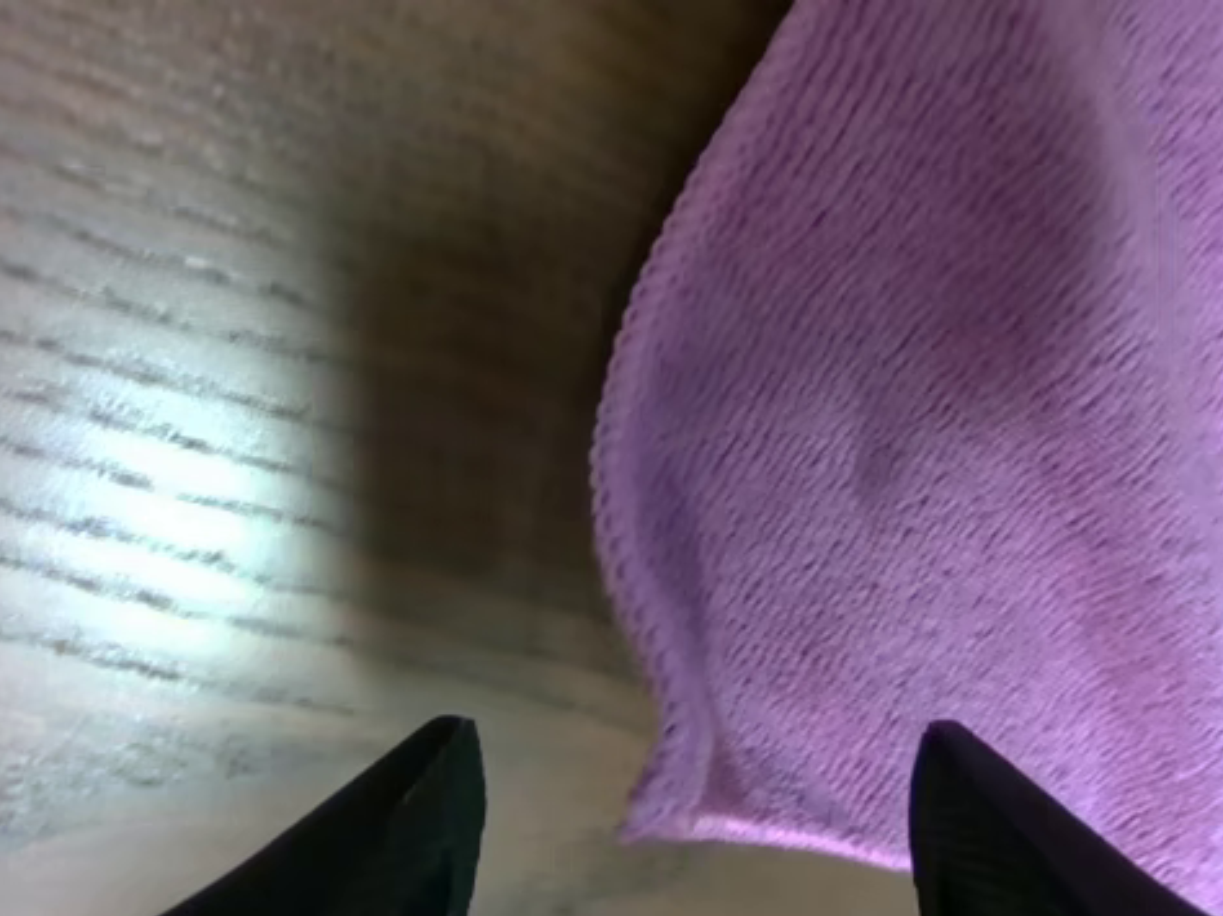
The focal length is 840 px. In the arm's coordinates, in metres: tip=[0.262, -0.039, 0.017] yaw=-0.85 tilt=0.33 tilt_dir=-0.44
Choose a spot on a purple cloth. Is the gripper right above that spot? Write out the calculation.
Purple cloth: pixel (1053, 455)
Where the gripper would land: (625, 637)
Offset right in the image: about 0.069 m
Offset up in the image: about 0.022 m
Image right, in the arm's axes = (cos(yaw), sin(yaw)) = (cos(-0.85), sin(-0.85)) = (0.660, -0.751)
Image up, in the arm's axes = (-sin(yaw), cos(yaw)) = (0.751, 0.660)
Move = offset right * image right + offset up * image up = 0.069 * (0.660, -0.751) + 0.022 * (0.751, 0.660) = (0.062, -0.037) m
Goal = tip + move = (0.262, -0.039) + (0.062, -0.037) = (0.324, -0.076) m
Length of the move = sqrt(0.062^2 + (-0.037)^2) = 0.072 m
Lined up (within 0.02 m)? 0.072 >= 0.02, so no
